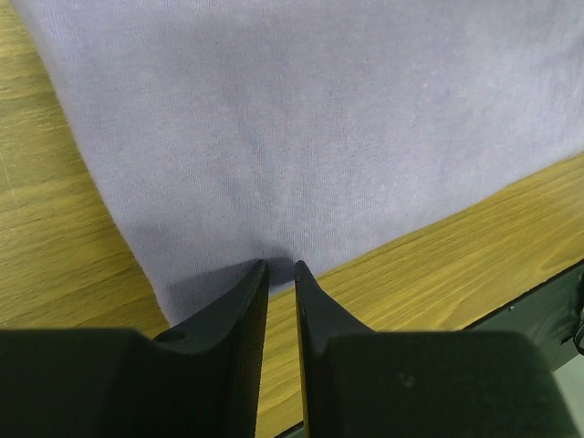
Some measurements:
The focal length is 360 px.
The camera sees the spot at pixel 313,172 at a depth of 14.0cm.
Measured from the camera, the spot at pixel 343,397 is 3.0cm away.
From where the picture was taken, the spot at pixel 118,21 is about 9.5cm away.
From the lens, the spot at pixel 382,120 is about 14.7cm away.
